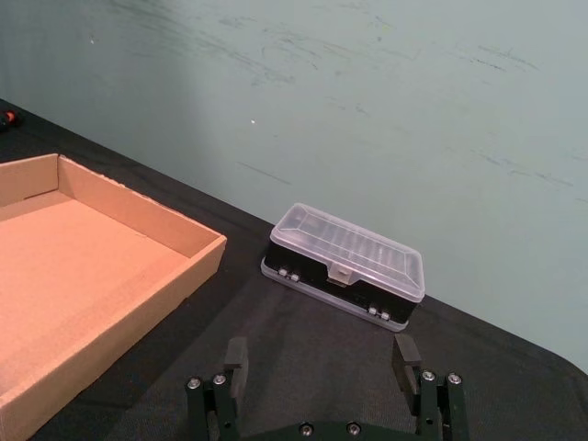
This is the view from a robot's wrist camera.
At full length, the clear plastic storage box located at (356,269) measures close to 15.3 cm.
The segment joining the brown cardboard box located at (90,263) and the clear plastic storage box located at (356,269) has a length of 23.3 cm.
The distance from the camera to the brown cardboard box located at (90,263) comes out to 30.3 cm.
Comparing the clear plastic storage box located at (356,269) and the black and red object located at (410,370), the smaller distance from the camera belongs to the black and red object.
